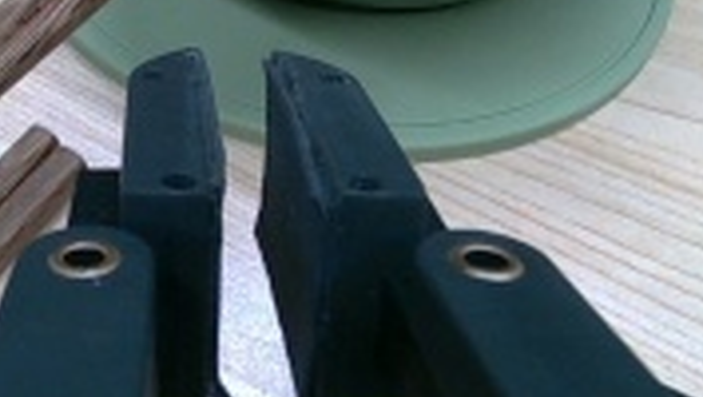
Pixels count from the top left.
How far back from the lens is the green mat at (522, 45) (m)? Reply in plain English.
It's roughly 0.195 meters from the lens.
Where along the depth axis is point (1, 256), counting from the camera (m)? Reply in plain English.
0.144 meters from the camera.
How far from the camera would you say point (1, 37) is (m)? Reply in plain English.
Somewhere near 0.102 meters.
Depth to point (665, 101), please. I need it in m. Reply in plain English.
Point (665, 101) sits about 0.199 meters away.
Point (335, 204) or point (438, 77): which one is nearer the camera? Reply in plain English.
Looks like point (335, 204).
